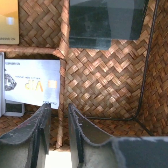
What's the z-distance of the credit cards @ 33,85 from the camera, in m?

0.179

I want to know how far the divider @ 63,52 is from the camera. In m, please.

0.122

Compared with pixel 5,34, is pixel 61,63 farther from the camera? Reply YES or NO.

NO.

Of pixel 75,121 and pixel 115,70, which one is farther from the camera?

pixel 115,70

Is pixel 46,79 at less than 0.09 metres from the camera? Reply YES or NO.

NO.

From the camera, how far is pixel 27,55, in m?

0.193

